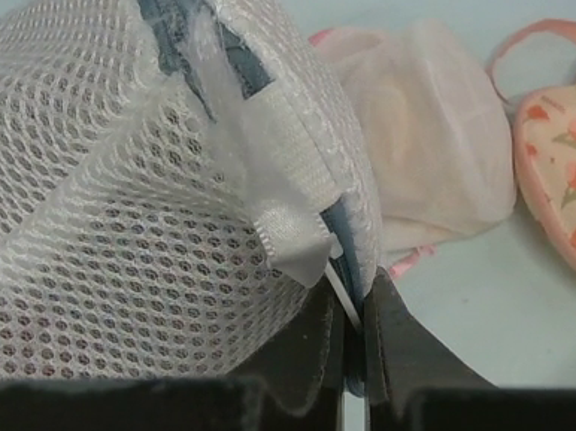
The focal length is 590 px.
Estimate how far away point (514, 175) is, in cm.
43.8
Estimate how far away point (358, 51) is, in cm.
41.9
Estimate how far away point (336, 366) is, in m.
0.087
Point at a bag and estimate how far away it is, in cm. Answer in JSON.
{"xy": [429, 108], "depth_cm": 37.2}
